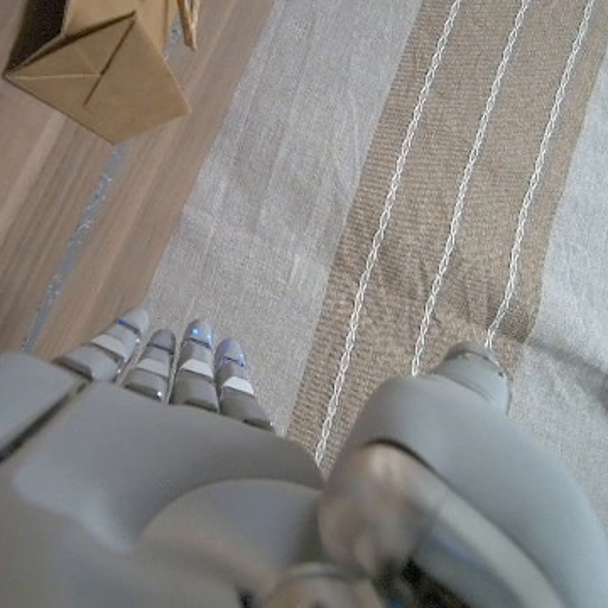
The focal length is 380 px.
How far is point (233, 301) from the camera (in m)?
0.546
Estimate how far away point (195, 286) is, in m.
0.541
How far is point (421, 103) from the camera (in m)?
0.602
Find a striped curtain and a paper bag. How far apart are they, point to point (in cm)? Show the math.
Striped curtain: pixel (473, 201), depth ≈ 59.4 cm
Paper bag: pixel (100, 61), depth ≈ 17.2 cm
Difference in the image plane ≈ 41.7 cm
Depth difference = 59.4 - 17.2 = 42.2 cm
Total distance = √(difference in the image plane² + depth difference²) = √(41.7² + 42.2²) = 59.3 cm
